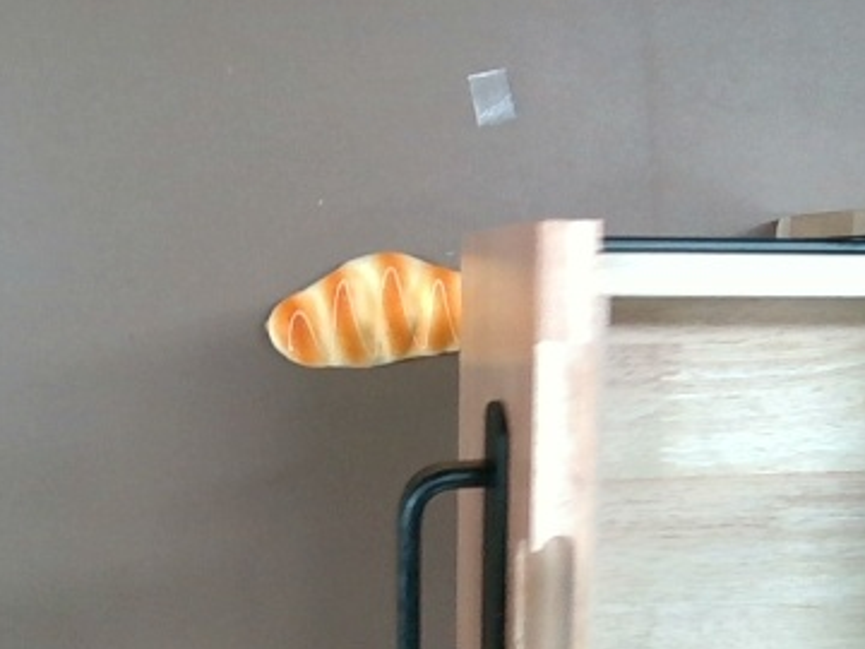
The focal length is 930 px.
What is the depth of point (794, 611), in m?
0.384
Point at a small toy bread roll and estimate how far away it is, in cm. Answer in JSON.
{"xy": [385, 306], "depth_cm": 51.8}
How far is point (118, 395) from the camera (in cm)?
54.5
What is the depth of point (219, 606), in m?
0.569
